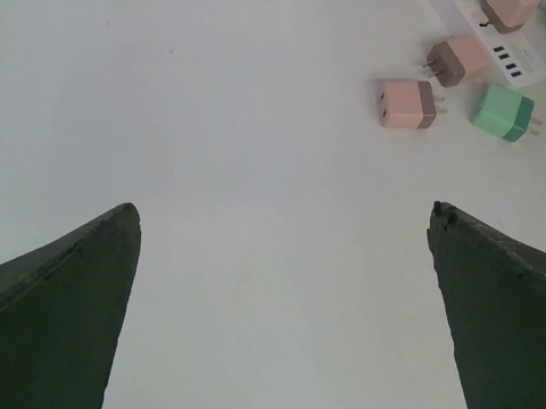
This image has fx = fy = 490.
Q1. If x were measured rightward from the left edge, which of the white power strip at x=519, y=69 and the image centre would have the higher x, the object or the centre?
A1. The object.

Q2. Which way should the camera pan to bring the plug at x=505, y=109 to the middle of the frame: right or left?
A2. Right.

